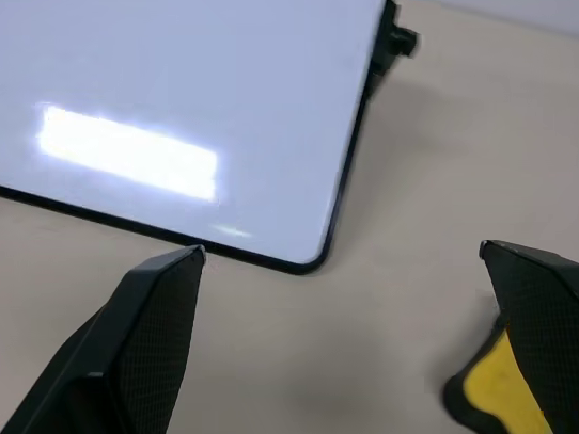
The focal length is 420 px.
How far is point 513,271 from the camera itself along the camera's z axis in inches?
3.52

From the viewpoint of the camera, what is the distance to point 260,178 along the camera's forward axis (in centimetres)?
20.8

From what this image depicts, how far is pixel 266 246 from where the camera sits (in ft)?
0.67

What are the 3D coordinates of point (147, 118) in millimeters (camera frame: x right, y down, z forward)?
(-70, -49, 211)

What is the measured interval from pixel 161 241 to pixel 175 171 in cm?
3.5

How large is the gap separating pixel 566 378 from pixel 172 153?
183mm

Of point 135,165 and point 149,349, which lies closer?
point 149,349

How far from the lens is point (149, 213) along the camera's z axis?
204 millimetres

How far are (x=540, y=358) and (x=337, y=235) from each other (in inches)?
5.82

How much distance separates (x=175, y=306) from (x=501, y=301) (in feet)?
0.24

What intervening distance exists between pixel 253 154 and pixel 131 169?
0.06 meters

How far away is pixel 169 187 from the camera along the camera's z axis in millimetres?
206

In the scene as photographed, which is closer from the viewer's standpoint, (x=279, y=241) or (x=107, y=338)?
(x=107, y=338)

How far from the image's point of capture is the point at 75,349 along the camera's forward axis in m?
0.06

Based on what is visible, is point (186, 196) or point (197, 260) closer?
point (197, 260)

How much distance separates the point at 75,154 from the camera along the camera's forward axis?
20.8 cm

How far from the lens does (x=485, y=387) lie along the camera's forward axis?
0.538 ft

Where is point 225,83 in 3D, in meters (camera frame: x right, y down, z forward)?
(-0.032, -0.067, 0.214)

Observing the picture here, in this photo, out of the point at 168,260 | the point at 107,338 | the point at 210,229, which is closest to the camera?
the point at 107,338

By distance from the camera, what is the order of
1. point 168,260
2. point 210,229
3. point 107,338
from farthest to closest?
point 210,229, point 168,260, point 107,338

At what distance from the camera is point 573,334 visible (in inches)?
2.70

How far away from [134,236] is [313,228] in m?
0.09

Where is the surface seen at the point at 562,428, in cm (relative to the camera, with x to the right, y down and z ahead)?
(4.8, 3.7, 7.2)
